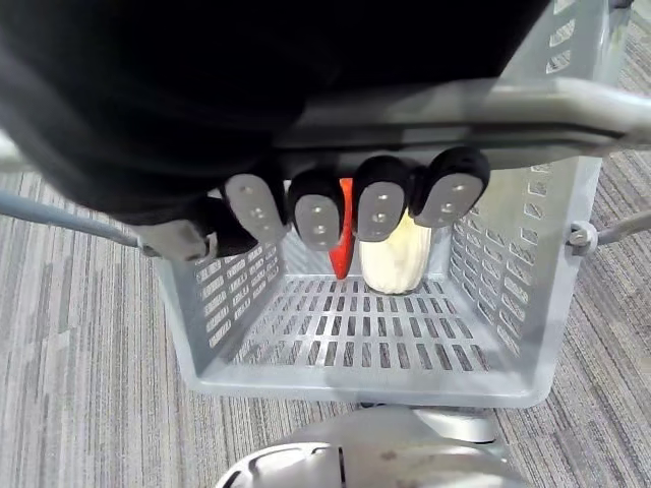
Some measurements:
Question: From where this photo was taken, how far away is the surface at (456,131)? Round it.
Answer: 7 cm

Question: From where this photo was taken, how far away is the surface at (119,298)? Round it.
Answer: 72 cm

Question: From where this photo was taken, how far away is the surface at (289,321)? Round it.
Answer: 31 cm

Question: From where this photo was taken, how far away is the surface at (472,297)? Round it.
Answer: 29 cm

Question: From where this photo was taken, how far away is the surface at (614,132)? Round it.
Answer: 6 cm

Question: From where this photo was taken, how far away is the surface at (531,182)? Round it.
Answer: 20 cm

